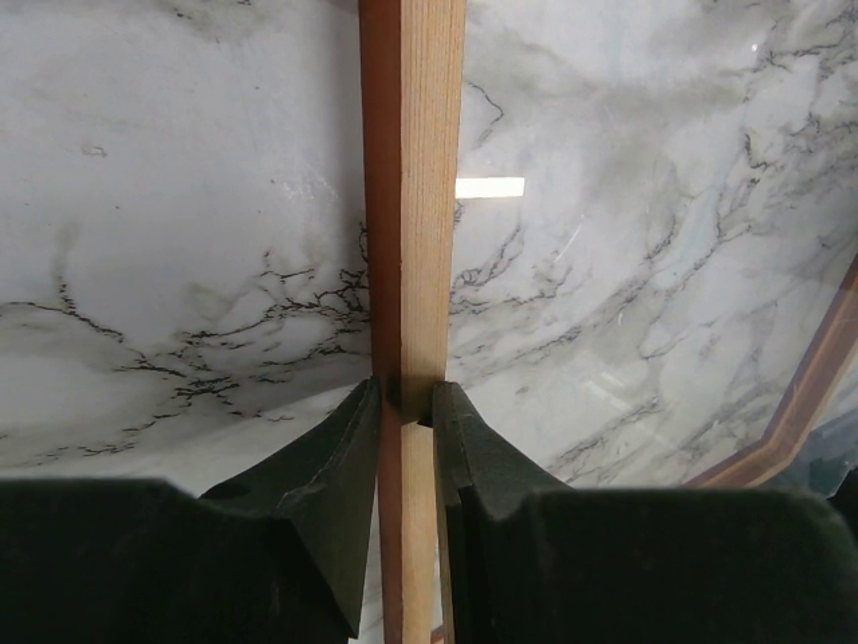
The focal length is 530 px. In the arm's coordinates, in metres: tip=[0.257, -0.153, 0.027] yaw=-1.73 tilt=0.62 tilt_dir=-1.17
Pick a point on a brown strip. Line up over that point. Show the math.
Brown strip: pixel (755, 463)
Going straight down, the gripper lands at: (410, 394)
Gap right in the picture ≈ 0.304 m
Gap up in the picture ≈ -0.206 m
Picture right, in the arm's axes = (cos(yaw), sin(yaw)) = (cos(-1.73), sin(-1.73)) = (-0.159, -0.987)
Picture up, in the arm's axes = (-sin(yaw), cos(yaw)) = (0.987, -0.159)
Move = gap right × picture right + gap up × picture up = 0.304 × (-0.159, -0.987) + (-0.206) × (0.987, -0.159) = (-0.252, -0.267) m
Target = tip + move = (0.257, -0.153) + (-0.252, -0.267) = (0.005, -0.420) m
Distance to move = √((-0.252)² + (-0.267)²) = 0.367 m
Already lined up (within 0.02 m)? 0.367 ≥ 0.02, so no
